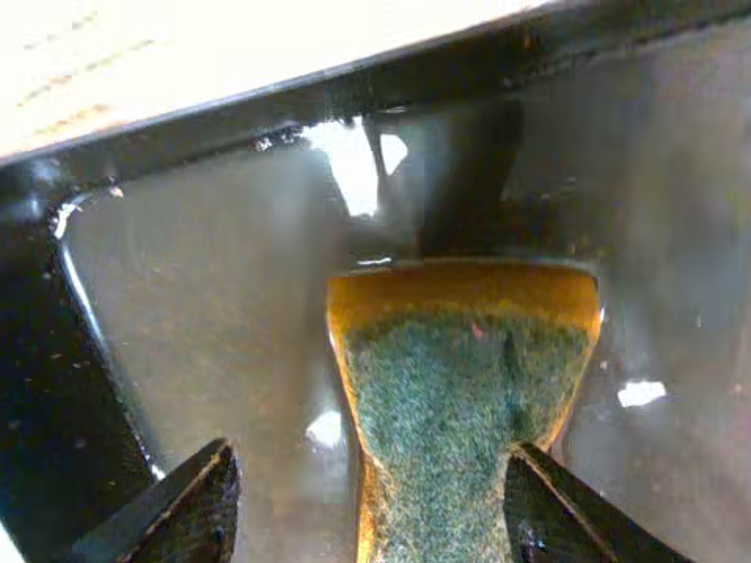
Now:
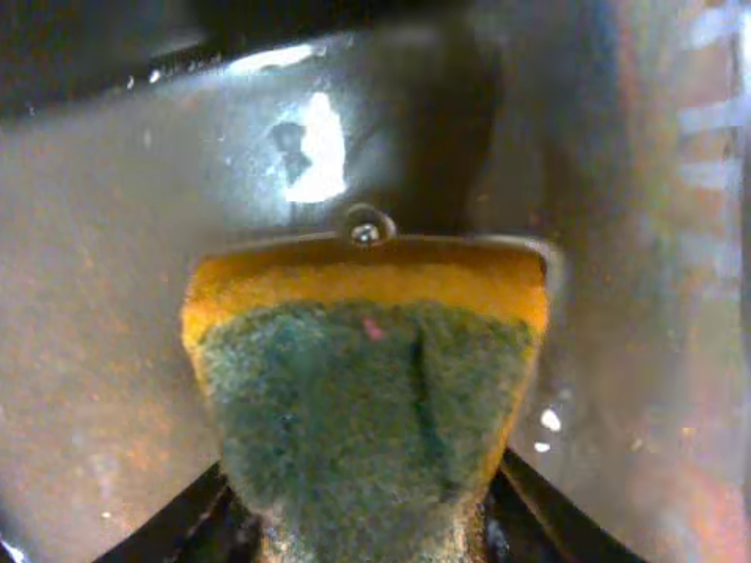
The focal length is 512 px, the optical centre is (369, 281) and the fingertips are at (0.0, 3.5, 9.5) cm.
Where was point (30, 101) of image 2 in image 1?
[188, 158]
